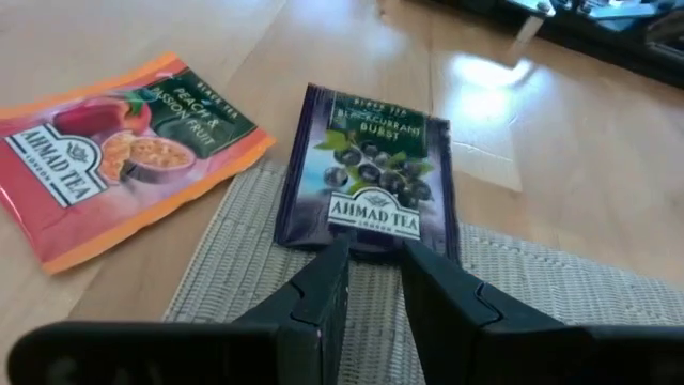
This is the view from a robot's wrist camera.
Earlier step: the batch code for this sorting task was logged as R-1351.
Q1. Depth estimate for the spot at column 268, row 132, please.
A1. about 139 millimetres

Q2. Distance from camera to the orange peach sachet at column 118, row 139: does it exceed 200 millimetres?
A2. no

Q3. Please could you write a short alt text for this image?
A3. A black gripper faces two colourful tea sachets on a wooden table with a woven mat.

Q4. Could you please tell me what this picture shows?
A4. Two Ahmad Tea sachets, one peach and passion fruit and one blackcurrant, lie on a wooden surface with a grey woven mat, in front of a black gripper.

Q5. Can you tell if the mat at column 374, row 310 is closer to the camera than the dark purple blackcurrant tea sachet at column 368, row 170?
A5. yes

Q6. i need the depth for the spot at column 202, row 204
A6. about 111 millimetres

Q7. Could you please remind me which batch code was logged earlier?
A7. The batch code logged earlier was R-1351.

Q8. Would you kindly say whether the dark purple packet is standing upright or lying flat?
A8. Lying flat

